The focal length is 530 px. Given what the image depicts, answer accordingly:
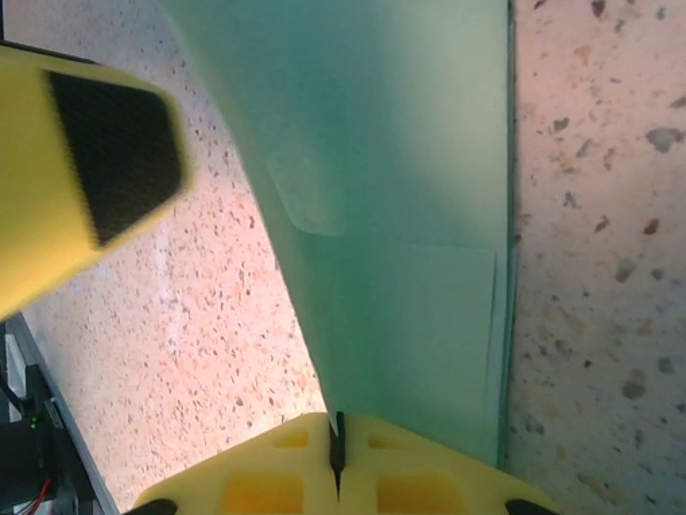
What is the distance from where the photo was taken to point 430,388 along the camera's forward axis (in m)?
0.104

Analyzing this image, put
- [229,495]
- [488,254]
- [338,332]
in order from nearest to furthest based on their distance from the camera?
[229,495], [488,254], [338,332]

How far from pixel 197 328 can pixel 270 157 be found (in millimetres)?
82

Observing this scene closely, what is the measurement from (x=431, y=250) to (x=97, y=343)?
0.268 metres

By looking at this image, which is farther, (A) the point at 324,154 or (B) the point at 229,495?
(A) the point at 324,154

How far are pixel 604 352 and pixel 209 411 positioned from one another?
0.483 ft

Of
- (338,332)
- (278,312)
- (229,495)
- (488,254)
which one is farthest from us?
(278,312)

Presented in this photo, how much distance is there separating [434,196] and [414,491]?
0.169 ft

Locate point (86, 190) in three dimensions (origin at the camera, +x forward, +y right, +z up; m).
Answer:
(0.077, -0.038, 0.010)

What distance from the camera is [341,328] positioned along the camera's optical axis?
4.78 inches

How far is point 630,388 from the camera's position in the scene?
76 millimetres

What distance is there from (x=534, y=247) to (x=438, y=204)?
2.0 cm

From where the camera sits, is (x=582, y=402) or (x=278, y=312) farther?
(x=278, y=312)

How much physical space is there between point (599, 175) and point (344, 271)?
2.29 inches

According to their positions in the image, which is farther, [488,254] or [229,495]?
[488,254]

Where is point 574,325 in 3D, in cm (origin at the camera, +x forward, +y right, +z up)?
(8.2, 3.5, -1.0)

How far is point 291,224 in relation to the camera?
0.438 feet

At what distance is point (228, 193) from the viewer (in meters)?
0.166

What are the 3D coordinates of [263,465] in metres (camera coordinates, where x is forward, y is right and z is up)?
(0.071, -0.011, -0.028)

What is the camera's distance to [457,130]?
0.305 ft

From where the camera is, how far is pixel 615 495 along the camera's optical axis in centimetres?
7.9

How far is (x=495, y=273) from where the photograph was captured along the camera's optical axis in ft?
0.298

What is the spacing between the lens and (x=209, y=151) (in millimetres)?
174
